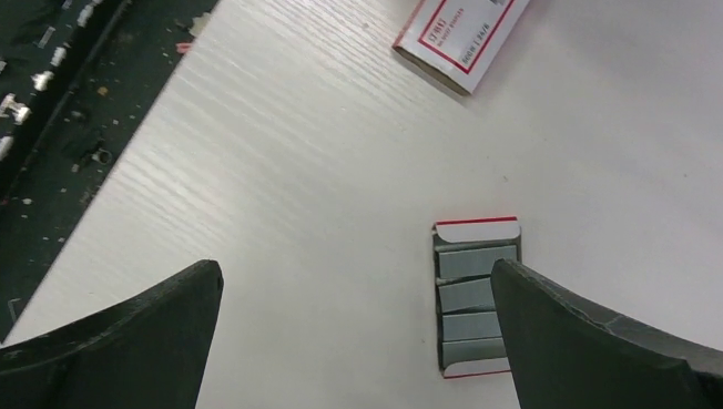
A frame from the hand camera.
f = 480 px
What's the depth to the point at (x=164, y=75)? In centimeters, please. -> 22 centimeters.
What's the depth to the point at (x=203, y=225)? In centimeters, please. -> 21 centimeters.
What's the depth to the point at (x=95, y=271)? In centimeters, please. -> 21 centimeters.
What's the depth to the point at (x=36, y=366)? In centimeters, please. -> 7 centimeters.
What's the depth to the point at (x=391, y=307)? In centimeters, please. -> 22 centimeters.
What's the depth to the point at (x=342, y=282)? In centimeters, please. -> 22 centimeters.
